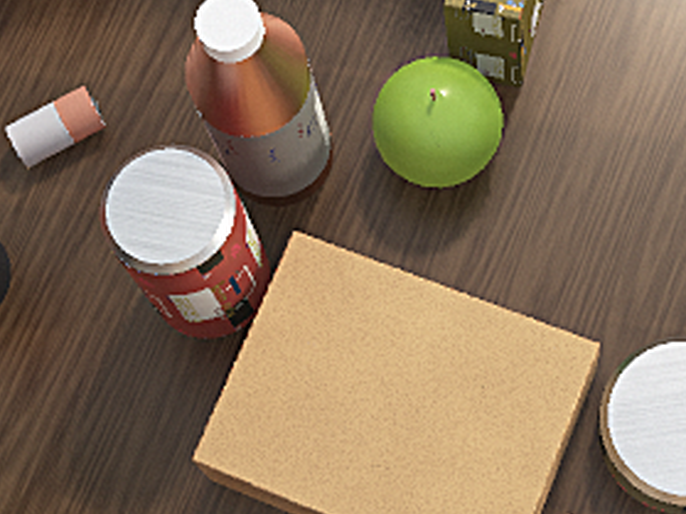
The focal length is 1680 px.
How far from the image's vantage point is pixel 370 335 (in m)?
0.836

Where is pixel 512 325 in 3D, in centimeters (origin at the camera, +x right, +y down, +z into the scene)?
(8.3, 3.4, 83.0)

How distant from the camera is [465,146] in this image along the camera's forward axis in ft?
2.834

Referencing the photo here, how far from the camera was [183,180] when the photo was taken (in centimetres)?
79.9

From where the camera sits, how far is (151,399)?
0.894 meters

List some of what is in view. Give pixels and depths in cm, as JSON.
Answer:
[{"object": "bottle", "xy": [259, 102], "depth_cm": 80.2}, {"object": "box", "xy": [399, 414], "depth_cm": 82.2}]

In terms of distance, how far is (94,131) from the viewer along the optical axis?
3.066 ft

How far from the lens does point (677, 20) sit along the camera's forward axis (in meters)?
0.929

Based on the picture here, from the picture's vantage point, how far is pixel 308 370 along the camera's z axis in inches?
32.83

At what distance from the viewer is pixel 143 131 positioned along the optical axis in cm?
94.3
